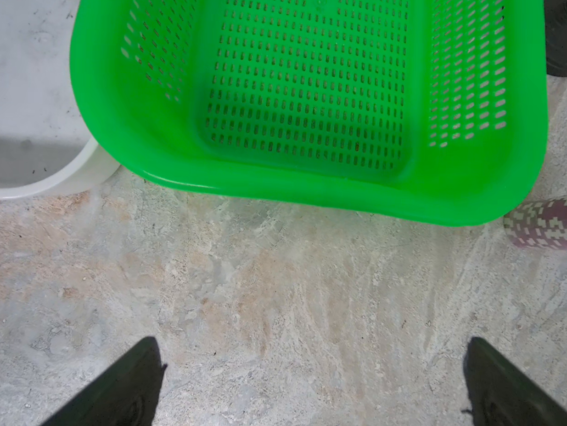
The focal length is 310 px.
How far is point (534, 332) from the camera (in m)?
0.27
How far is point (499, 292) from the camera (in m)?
0.27
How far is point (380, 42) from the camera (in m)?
0.29
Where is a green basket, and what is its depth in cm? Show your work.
Location: (310, 188)
Endpoints: (70, 54), (545, 54)
Apparent size = 545 - 70 = 475 px
Real size: about 27.0 cm
Depth = focal length * real size / apparent size = 310 * 27.0 / 475 = 17.6 cm
